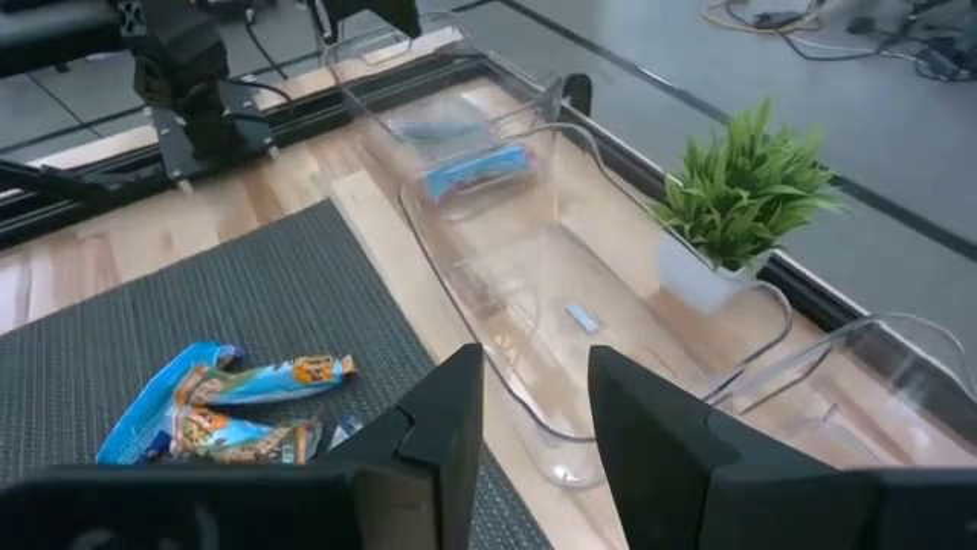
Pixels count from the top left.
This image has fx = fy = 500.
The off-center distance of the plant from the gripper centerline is 6.3 inches right.
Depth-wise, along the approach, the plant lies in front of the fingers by 9.1 inches.
